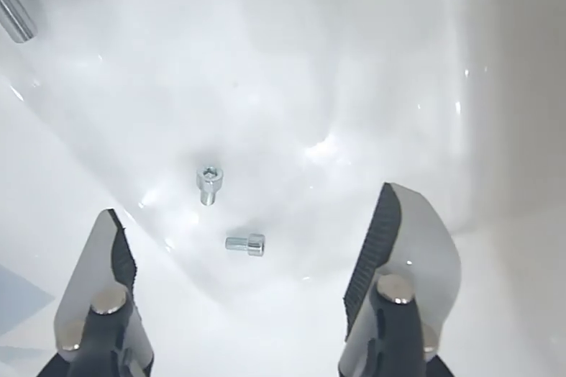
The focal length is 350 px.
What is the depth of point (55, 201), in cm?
18.9
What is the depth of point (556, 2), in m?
0.125
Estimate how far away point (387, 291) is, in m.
0.083
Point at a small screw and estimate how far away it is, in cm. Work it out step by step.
Pixel: (253, 243)
Opposite edges: (225, 245), (264, 245)
Size in pixels = 264 - 225 = 39 px
Physical size: about 2.4 cm
Depth = focal length * physical size / size in pixels = 350 * 2.4 / 39 = 21.5 cm
